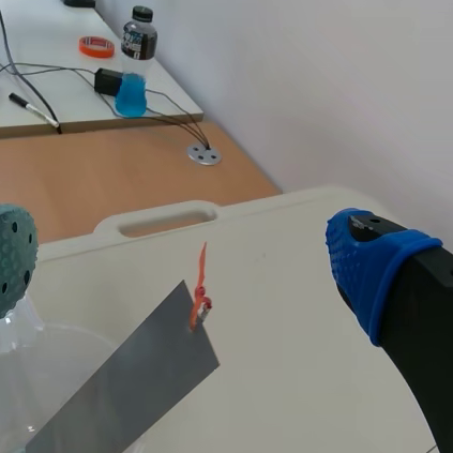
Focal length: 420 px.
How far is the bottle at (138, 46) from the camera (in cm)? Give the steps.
Physical size ≈ 22.4 cm
Opposite edges: (127, 116), (145, 6)
Size in pixels = sqrt((145 - 127)^2 + (116 - 6)^2) = 111 px
Distance from the camera = focal length * physical size / size in pixels = 420 * 22.4 / 111 = 84.8 cm
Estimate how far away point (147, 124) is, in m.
0.924
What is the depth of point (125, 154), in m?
0.817
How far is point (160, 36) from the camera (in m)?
1.142
